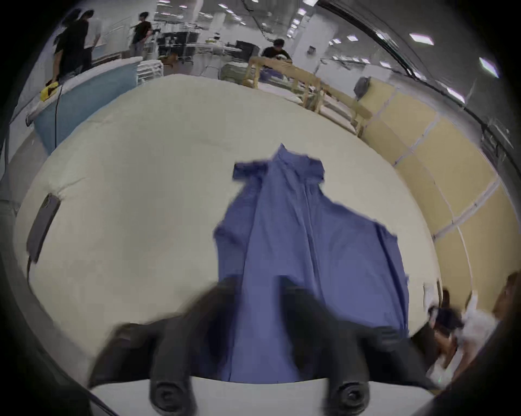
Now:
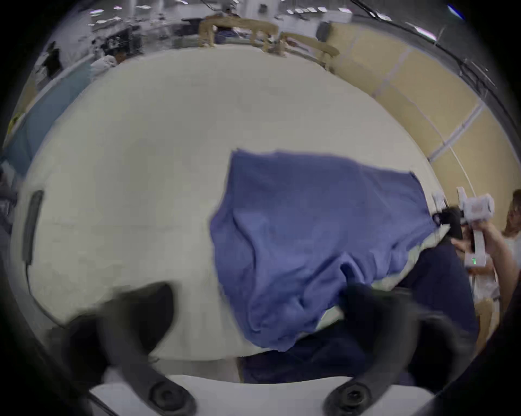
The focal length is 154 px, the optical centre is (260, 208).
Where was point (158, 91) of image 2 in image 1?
[193, 164]
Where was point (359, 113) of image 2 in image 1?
[379, 201]
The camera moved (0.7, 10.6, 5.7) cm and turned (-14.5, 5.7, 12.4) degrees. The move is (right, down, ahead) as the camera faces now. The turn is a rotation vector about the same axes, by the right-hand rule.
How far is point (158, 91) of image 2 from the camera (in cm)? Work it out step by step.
Same point in image 1: (193, 164)
Lens distortion: too large to triangulate
Depth ≈ 20.6 cm
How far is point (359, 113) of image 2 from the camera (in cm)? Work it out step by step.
Same point in image 1: (379, 201)
Lens distortion: too large to triangulate
Depth ≈ 39.9 cm
